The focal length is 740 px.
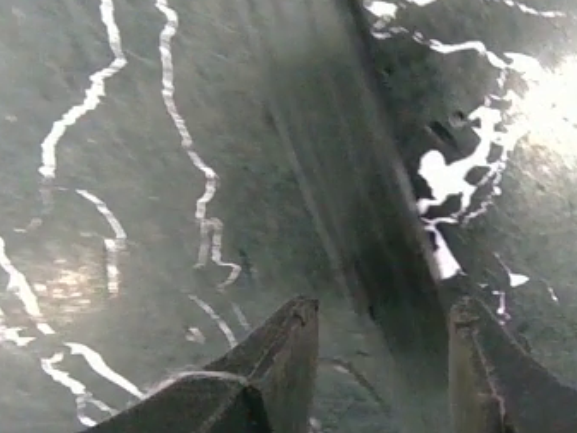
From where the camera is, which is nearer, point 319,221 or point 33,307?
point 319,221

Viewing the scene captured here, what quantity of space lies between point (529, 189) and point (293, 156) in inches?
2.02

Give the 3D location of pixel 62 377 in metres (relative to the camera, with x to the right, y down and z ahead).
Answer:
(-0.055, 0.040, 0.195)

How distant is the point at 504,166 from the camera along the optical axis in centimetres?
15.3

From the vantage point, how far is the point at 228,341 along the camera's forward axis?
183 millimetres

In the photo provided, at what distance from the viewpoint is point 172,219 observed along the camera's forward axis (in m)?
0.172

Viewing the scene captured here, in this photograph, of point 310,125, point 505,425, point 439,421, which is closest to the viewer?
point 505,425

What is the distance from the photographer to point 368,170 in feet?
0.520

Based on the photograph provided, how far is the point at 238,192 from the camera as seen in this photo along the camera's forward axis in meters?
0.166

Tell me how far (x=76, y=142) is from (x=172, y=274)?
36 mm

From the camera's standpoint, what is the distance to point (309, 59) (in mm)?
151

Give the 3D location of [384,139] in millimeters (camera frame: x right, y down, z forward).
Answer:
(20, -16, 155)

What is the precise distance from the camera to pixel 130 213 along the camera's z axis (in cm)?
17.3

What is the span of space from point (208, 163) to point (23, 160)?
0.132 ft

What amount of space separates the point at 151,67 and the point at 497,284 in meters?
0.088

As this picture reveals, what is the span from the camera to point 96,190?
0.564ft

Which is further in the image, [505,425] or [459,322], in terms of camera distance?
[459,322]

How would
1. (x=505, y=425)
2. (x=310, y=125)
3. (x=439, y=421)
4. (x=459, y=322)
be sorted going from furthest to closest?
(x=439, y=421) > (x=310, y=125) > (x=459, y=322) > (x=505, y=425)

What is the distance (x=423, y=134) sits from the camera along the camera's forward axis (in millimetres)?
154

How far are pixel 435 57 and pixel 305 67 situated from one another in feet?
0.086

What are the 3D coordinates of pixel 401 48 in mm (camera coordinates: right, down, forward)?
(23, -34, 148)

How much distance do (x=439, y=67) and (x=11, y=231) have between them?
0.103m

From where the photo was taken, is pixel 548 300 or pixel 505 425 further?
pixel 548 300
